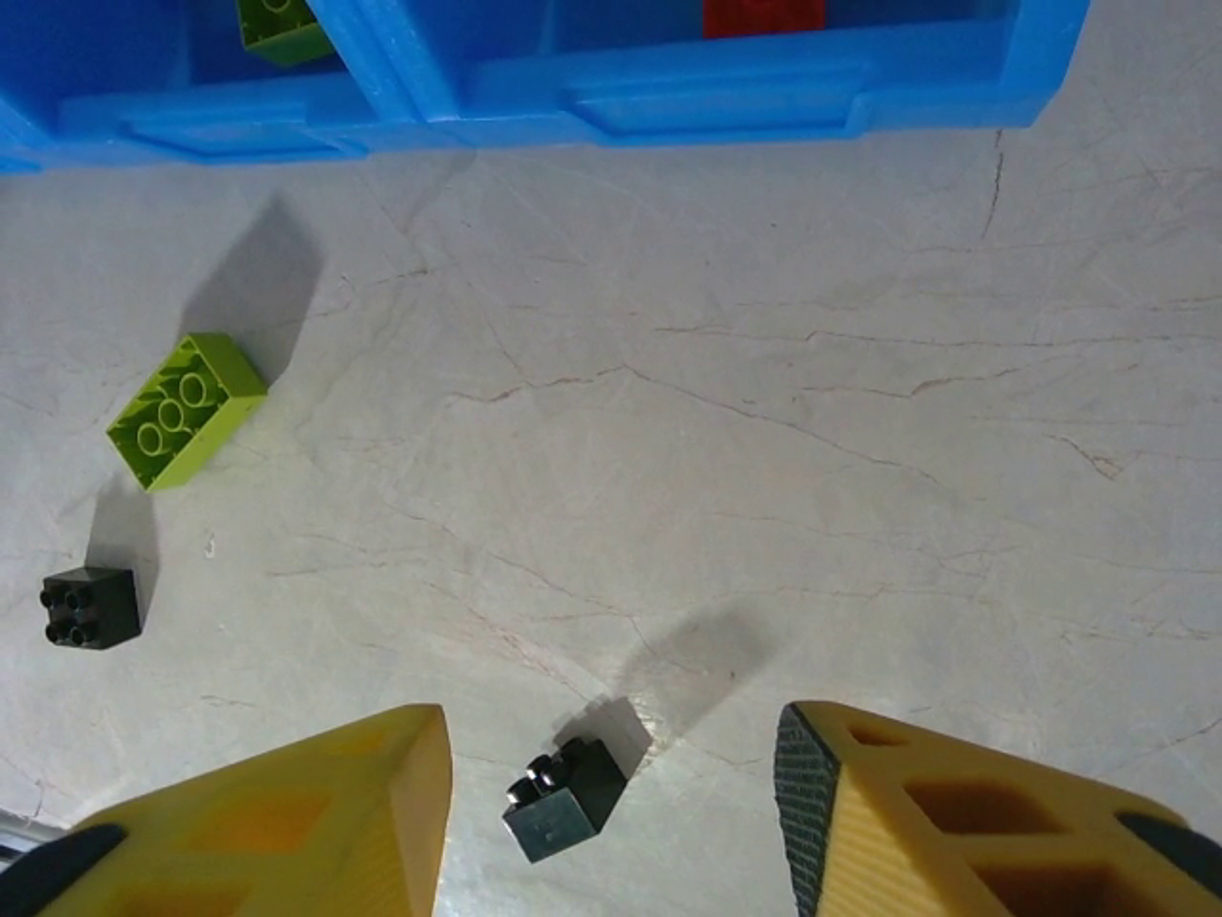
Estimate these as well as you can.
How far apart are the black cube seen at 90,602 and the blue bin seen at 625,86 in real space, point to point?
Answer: 0.315 metres
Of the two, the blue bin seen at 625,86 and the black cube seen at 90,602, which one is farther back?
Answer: The black cube
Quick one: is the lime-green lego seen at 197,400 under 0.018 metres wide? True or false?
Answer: False
